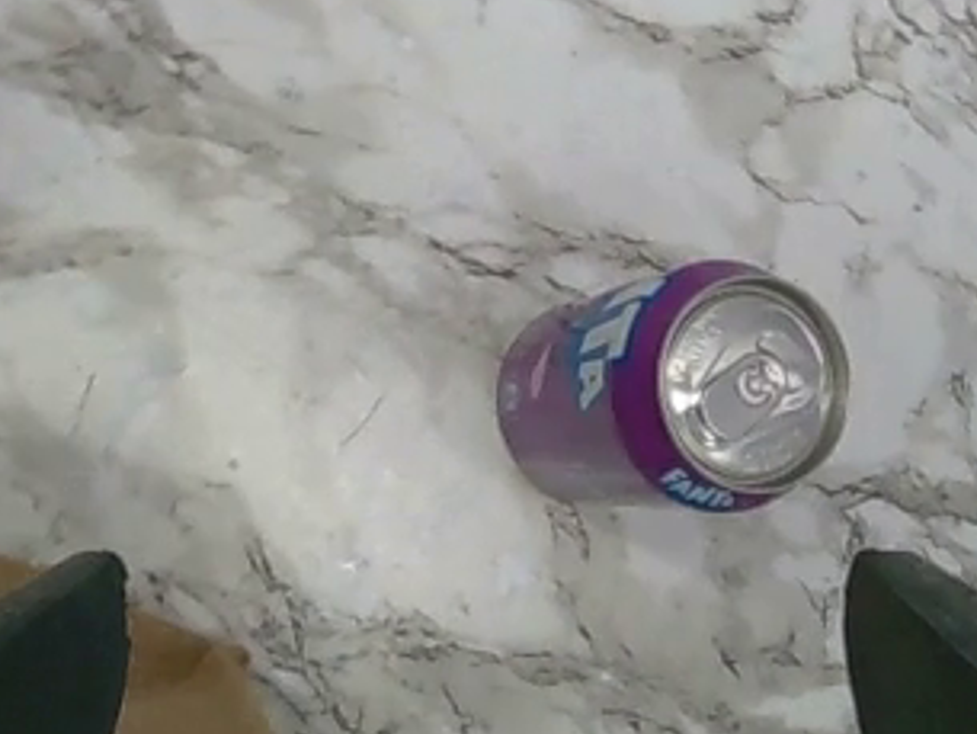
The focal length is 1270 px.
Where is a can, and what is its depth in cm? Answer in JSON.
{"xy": [690, 386], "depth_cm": 30.7}
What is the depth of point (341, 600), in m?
0.39
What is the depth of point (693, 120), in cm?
43.6
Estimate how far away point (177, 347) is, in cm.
37.3
